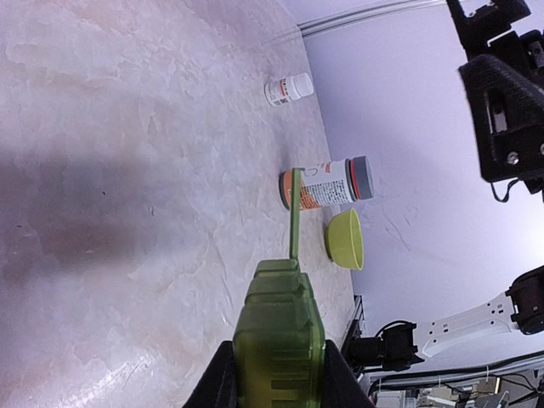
Input: Looking at the picture, what's the actual width of the smaller white bottle?
a: 6 centimetres
b: 2 centimetres
c: 3 centimetres
d: 1 centimetre
Output: c: 3 centimetres
Input: The smaller white bottle or the lime-green bowl, farther from camera?
a: the smaller white bottle
b: the lime-green bowl
Output: b: the lime-green bowl
